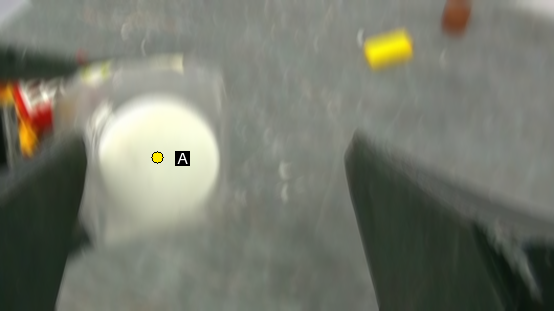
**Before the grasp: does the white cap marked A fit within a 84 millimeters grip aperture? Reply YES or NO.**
YES

